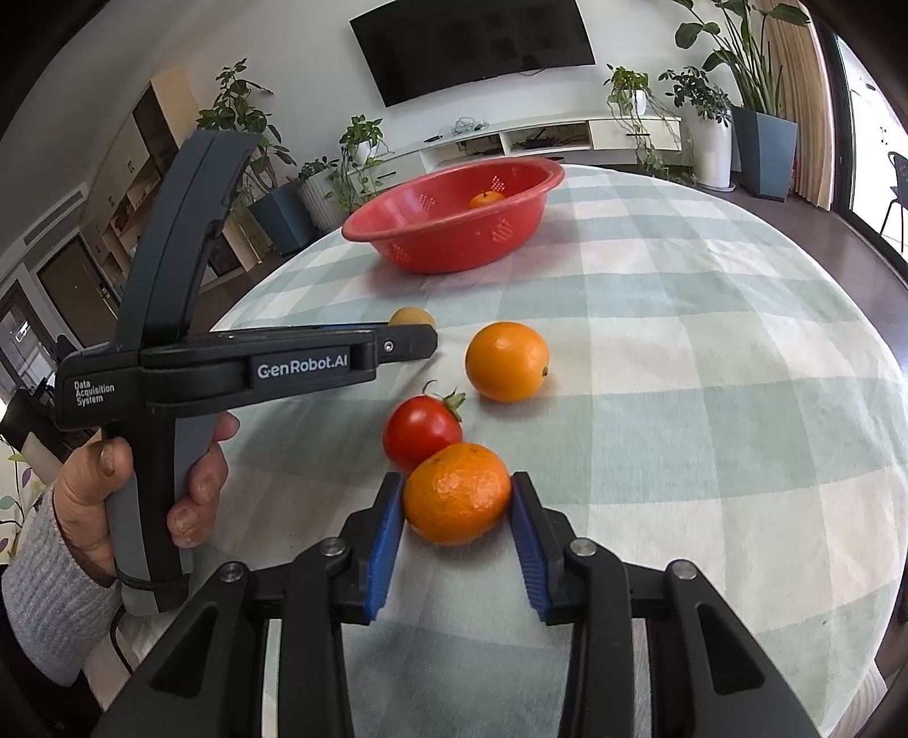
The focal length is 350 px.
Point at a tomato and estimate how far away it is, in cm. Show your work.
Position in the image: (424, 424)
Opposite edges: (384, 450), (462, 402)
Apparent size = √((462 − 384)² + (450 − 402)²) = 92 px
Actual size ≈ 3.8 cm
Depth = focal length × actual size / apparent size = 350 × 3.8 / 92 = 14.5 cm
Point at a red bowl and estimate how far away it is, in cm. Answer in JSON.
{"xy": [424, 226], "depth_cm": 20.0}
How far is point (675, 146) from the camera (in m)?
1.228
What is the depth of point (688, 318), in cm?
15.9
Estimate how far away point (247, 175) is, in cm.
197.2
